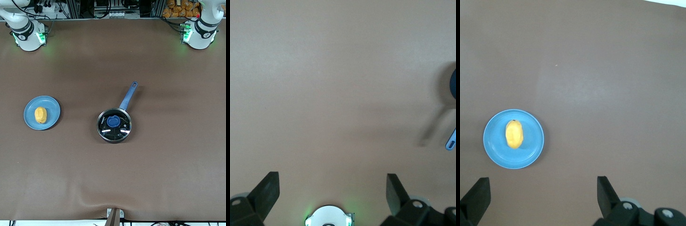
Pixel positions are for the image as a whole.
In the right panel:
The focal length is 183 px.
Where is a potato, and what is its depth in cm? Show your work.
Position in the image: (514, 134)
Opposite edges: (514, 120), (514, 148)
Apparent span = 148 - 120 = 28 px
Real span ≈ 8.8 cm
Distance = focal length × real span / apparent span = 183 × 8.8 / 28 = 57.5 cm
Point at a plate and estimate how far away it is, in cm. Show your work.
Position in the image: (533, 141)
Opposite edges: (483, 139), (544, 139)
Apparent span = 544 - 483 = 61 px
Real span ≈ 19.8 cm
Distance = focal length × real span / apparent span = 183 × 19.8 / 61 = 59.4 cm
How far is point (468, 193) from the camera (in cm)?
12.1
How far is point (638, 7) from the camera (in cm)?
61.1
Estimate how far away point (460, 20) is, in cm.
59.1
